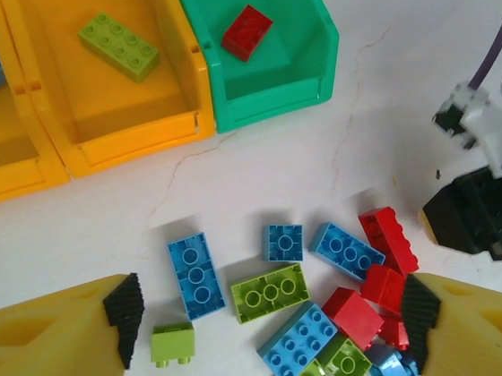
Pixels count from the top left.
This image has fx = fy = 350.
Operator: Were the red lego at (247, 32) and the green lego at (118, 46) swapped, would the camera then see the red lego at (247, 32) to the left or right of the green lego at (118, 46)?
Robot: Left
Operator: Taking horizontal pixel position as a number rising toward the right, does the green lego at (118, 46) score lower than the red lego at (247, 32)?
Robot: Yes
